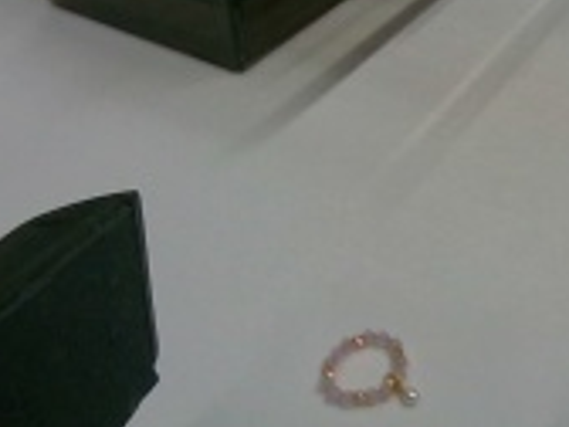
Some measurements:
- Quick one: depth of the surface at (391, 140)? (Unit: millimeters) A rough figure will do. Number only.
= 315
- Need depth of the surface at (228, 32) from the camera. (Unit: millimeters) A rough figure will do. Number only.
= 348
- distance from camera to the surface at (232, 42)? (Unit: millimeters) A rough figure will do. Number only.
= 351
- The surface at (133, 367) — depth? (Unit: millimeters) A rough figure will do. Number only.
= 89
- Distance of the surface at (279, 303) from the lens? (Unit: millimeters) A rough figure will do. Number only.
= 256
